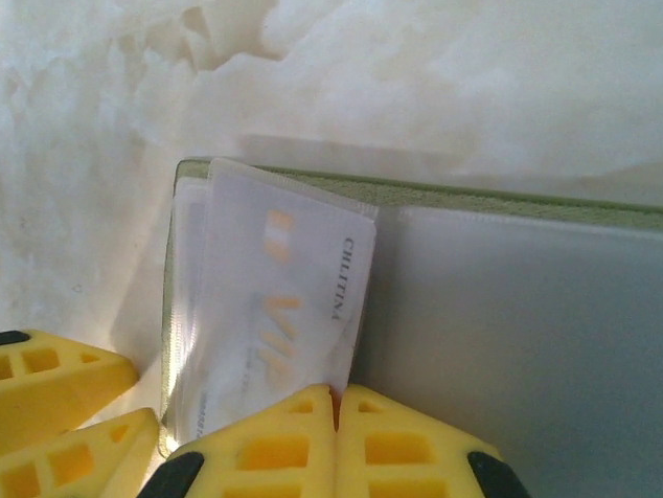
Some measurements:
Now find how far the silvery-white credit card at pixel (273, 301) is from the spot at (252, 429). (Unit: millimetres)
39
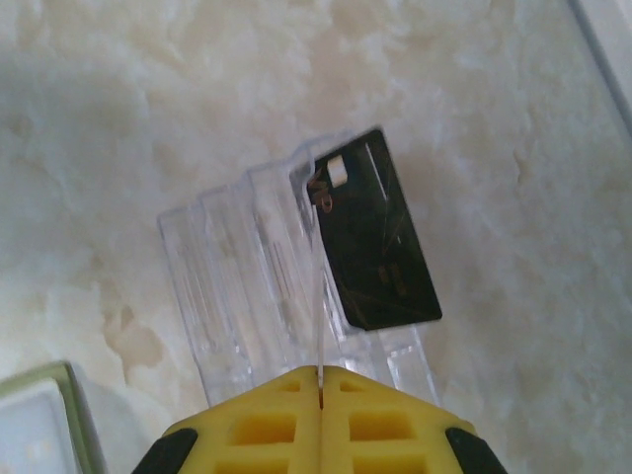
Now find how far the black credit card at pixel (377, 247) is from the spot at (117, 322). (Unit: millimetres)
163
